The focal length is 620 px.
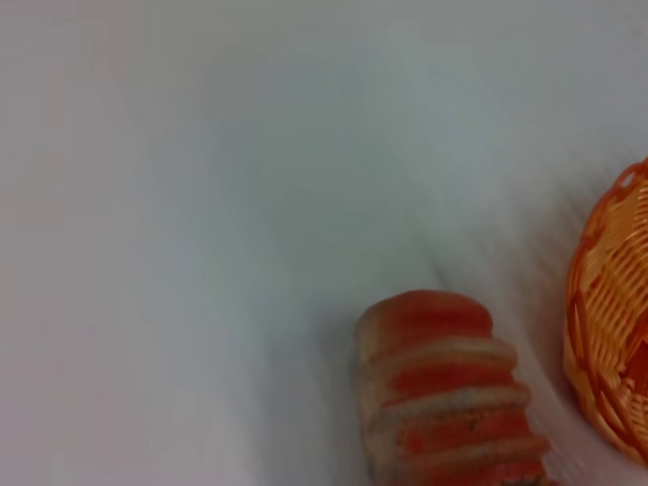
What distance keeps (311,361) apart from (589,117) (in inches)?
8.70

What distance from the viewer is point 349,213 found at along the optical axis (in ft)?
0.841

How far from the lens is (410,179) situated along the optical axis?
27.6 cm

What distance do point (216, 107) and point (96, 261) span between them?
8.6 cm

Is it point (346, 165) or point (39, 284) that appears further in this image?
point (346, 165)

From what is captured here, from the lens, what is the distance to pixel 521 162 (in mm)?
305

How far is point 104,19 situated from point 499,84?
19.6 cm

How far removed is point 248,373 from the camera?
21.0cm

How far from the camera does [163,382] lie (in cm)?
19.9

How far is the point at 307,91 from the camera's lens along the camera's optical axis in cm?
28.0

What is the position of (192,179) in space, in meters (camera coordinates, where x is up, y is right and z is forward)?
(0.026, -0.048, 0.238)

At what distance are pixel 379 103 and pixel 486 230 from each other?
0.077 metres

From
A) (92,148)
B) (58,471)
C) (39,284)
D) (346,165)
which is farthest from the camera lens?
(346,165)

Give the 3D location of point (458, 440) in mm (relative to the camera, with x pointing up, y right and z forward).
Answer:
(-57, 41, 180)

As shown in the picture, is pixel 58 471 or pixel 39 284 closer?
pixel 58 471

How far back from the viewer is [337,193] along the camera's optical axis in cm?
25.9

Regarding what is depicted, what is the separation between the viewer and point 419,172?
27.9 centimetres

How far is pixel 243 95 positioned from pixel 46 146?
8.3 cm

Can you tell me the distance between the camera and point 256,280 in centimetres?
22.7

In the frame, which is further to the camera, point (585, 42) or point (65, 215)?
point (585, 42)

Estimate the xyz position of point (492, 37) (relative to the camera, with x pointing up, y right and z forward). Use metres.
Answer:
(0.115, 0.097, 0.342)

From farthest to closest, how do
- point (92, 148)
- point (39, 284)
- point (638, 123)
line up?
point (638, 123) → point (92, 148) → point (39, 284)

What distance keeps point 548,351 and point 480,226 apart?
0.198ft
